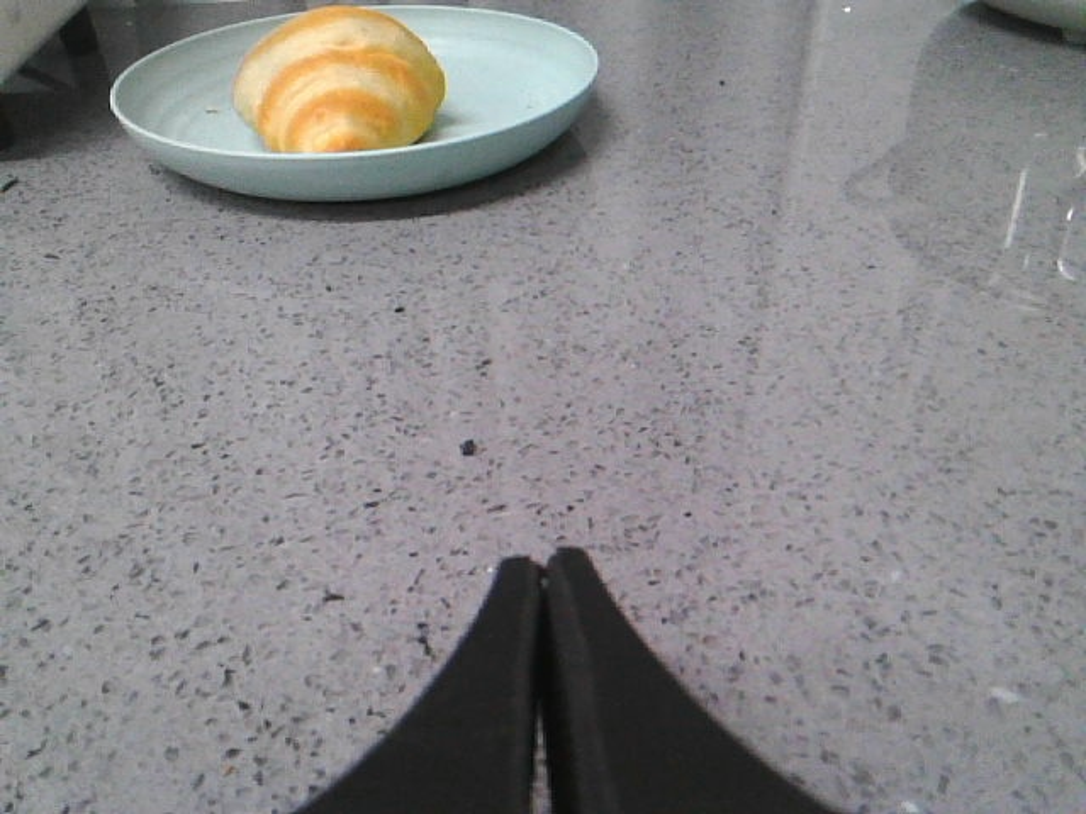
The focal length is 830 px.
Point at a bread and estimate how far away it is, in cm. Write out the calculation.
Position in the image: (340, 80)
Edges: (235, 87), (443, 71)
Span in the image = √((443 - 235)² + (87 - 71)²) = 209 px
True span ≈ 8.4 cm
Distance = focal length · true span / span in the image = 830 · 8.4 / 209 = 33.4 cm
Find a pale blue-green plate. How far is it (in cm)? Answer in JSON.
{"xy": [511, 87], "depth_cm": 40.2}
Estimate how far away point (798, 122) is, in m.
0.372
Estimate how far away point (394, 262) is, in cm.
27.9
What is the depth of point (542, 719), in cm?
9.5
